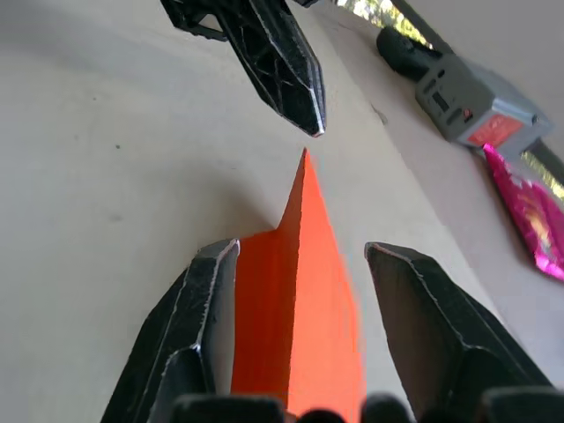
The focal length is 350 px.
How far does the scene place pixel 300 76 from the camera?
13.1cm

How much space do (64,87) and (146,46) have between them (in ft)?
0.262

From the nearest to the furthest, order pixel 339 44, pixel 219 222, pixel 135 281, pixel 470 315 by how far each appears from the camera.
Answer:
pixel 470 315 → pixel 135 281 → pixel 219 222 → pixel 339 44

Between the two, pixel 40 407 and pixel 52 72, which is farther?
pixel 52 72

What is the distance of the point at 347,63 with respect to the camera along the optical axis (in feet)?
1.391

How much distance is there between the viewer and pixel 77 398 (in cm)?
11.6

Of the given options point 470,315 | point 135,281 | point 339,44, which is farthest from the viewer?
point 339,44

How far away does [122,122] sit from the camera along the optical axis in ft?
0.651

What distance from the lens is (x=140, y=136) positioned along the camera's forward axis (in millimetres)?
201

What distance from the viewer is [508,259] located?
11.91 inches

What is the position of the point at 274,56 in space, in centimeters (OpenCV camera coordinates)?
(-0.3, -5.8, 13.1)

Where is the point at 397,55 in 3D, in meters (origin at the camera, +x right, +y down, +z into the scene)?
(0.164, -0.216, 0.486)

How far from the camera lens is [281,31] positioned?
0.432 ft

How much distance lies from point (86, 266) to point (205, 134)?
118 mm

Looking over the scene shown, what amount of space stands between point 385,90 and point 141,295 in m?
0.395

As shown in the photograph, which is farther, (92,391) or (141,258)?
(141,258)

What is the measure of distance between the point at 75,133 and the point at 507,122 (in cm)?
46.1

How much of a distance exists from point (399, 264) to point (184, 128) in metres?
0.181

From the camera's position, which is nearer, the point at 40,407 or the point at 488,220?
the point at 40,407

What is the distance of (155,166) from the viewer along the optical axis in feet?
0.632

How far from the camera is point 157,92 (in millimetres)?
228

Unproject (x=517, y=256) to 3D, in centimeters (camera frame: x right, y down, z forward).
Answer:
(21.8, 4.5, 31.6)

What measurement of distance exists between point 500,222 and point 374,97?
19.1 cm
